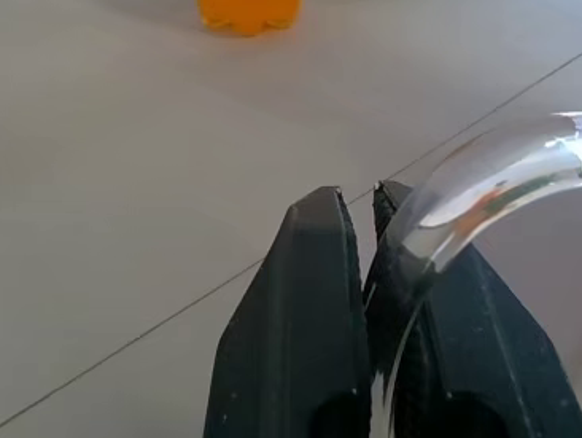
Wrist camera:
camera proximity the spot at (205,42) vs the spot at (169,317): The spot at (169,317)
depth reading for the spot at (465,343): 65 millimetres
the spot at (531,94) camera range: 306 millimetres
